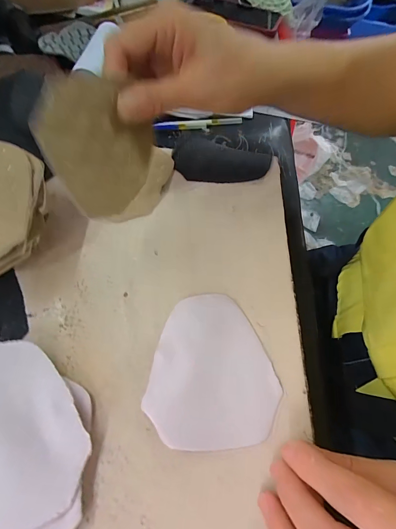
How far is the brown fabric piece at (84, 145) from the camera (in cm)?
20.1
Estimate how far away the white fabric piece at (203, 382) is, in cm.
21.1
